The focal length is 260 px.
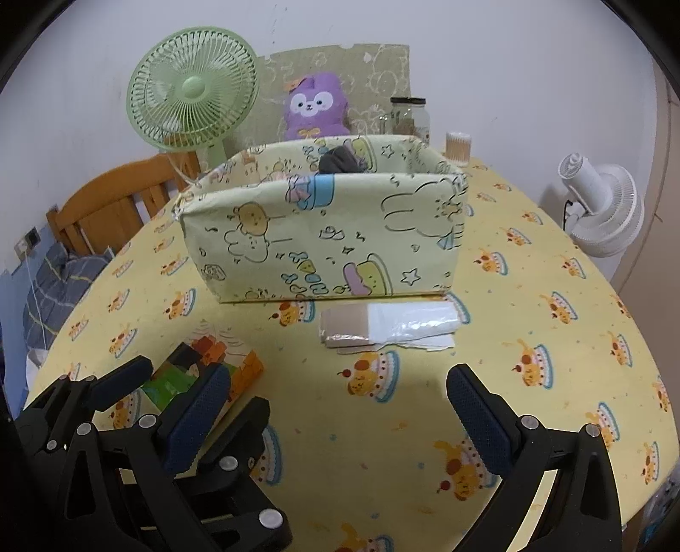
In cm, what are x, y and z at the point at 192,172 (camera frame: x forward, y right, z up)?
(57.2, -39.1, 31.9)

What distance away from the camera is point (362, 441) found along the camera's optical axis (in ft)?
0.41

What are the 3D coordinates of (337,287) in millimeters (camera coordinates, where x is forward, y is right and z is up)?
(191, 0, 3)

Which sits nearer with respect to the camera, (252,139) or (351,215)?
(351,215)

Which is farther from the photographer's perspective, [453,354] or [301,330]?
[301,330]

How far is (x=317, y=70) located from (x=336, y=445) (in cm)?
66.0

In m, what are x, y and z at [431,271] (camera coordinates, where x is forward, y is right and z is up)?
(0.177, 0.066, 0.014)

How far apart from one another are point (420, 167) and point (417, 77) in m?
0.45

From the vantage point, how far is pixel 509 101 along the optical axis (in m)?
0.42

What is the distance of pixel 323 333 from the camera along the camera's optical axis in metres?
0.17

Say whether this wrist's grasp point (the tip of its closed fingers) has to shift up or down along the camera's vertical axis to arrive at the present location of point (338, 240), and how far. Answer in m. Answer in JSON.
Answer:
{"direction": "up", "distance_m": 0.068}

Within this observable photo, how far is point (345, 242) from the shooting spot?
165 millimetres

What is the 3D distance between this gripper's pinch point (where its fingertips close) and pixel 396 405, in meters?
0.04

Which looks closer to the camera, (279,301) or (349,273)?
(349,273)

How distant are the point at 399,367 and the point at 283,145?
247 mm

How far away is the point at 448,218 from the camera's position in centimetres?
14.9

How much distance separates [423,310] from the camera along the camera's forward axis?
0.17 metres

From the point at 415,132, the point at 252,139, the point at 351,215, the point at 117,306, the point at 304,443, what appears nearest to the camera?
the point at 304,443

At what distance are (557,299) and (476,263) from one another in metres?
0.09

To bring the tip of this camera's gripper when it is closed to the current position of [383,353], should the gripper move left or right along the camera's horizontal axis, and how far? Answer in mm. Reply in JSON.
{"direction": "right", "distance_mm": 29}

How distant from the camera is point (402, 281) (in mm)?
184

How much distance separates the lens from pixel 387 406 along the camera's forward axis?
13.9cm

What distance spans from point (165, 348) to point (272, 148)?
0.751 ft

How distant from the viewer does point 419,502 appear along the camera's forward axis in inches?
3.73

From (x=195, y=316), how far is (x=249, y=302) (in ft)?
0.17

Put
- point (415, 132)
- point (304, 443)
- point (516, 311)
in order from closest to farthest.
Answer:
point (304, 443) → point (516, 311) → point (415, 132)

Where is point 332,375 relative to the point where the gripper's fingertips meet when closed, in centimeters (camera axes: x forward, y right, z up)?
(2.8, -0.4, -1.6)
